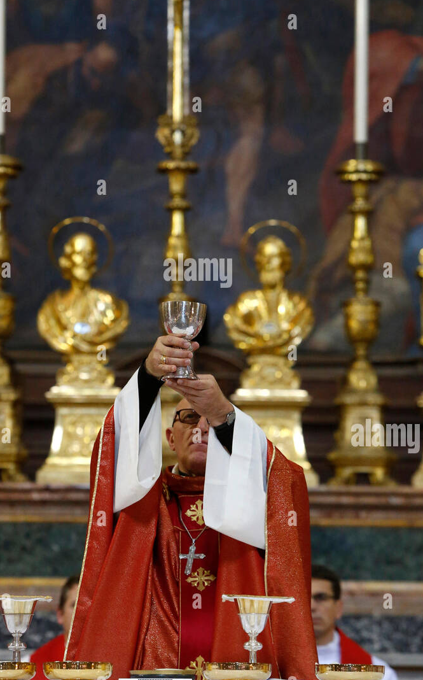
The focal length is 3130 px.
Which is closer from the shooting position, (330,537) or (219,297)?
(330,537)

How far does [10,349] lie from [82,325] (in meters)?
4.95

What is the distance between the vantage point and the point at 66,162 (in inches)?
746

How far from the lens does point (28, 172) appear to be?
18.9 m

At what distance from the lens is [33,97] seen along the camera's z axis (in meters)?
19.1

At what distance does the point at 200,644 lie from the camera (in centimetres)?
877

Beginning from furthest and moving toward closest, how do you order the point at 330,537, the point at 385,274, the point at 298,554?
the point at 385,274
the point at 330,537
the point at 298,554

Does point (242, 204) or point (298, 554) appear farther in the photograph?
point (242, 204)

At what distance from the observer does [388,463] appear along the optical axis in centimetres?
1339

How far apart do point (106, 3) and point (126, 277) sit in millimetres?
1739

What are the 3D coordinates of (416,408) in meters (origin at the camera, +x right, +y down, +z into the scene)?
(1.13, 0.38, 17.28)

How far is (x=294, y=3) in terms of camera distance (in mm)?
19134

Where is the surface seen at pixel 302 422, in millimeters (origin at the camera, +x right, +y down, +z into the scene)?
(495, 448, 17025)

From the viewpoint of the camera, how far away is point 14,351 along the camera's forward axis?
59.6 feet

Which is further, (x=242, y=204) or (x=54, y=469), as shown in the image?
(x=242, y=204)

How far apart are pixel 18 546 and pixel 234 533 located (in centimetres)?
421

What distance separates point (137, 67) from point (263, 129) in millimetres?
851

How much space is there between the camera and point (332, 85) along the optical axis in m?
19.1

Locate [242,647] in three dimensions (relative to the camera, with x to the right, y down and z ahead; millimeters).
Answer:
(84, 826, 8433)

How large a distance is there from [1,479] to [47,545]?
1111 mm

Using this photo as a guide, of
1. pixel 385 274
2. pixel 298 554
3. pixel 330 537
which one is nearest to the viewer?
pixel 298 554

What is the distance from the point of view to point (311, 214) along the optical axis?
18.9 meters

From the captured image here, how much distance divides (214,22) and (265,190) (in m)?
1.10
